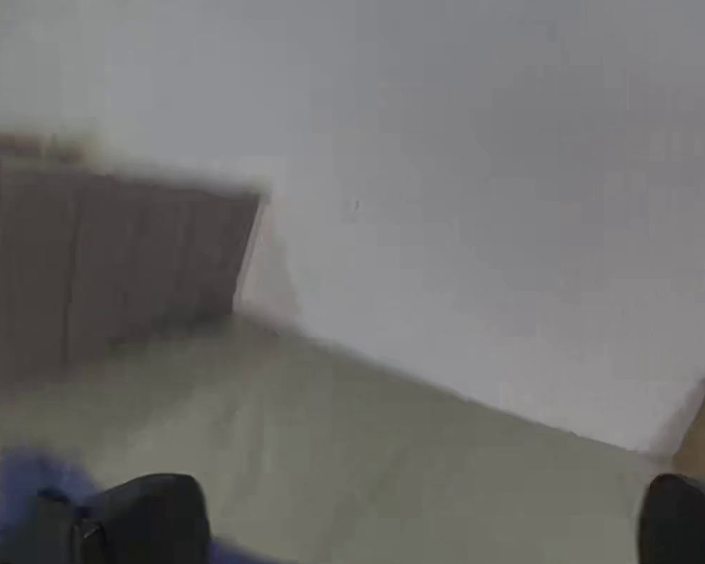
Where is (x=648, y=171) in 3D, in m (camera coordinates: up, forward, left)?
(0.316, 0.870, -0.796)

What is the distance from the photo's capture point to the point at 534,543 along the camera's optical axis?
51.1 centimetres

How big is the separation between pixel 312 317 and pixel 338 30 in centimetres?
87.3

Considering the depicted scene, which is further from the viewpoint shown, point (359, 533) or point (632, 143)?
point (632, 143)

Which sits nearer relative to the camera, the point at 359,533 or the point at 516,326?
the point at 359,533

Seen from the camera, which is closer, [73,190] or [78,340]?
[73,190]

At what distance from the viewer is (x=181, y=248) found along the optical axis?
0.867 metres

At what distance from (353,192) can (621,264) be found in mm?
773

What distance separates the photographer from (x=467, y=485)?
0.652 metres

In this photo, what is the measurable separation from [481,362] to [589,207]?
52.4cm

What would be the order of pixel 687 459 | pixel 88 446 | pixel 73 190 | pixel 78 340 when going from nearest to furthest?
1. pixel 88 446
2. pixel 73 190
3. pixel 78 340
4. pixel 687 459

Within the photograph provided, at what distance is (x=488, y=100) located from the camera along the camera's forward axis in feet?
3.219

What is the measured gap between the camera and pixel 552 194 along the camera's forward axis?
96.1 cm

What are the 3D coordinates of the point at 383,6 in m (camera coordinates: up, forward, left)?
(0.826, 1.030, -0.061)

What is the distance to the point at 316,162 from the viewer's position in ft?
3.728

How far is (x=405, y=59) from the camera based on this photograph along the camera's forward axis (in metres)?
1.033

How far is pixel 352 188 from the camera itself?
43.88 inches

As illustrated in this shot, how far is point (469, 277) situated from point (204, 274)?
69.2 cm

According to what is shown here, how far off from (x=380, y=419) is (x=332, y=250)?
0.513 metres

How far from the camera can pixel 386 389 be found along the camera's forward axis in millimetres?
987

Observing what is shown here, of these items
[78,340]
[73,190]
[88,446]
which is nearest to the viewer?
[88,446]

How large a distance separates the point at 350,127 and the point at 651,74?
35.24 inches

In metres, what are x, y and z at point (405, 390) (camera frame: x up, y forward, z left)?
(-0.281, 1.006, -0.133)
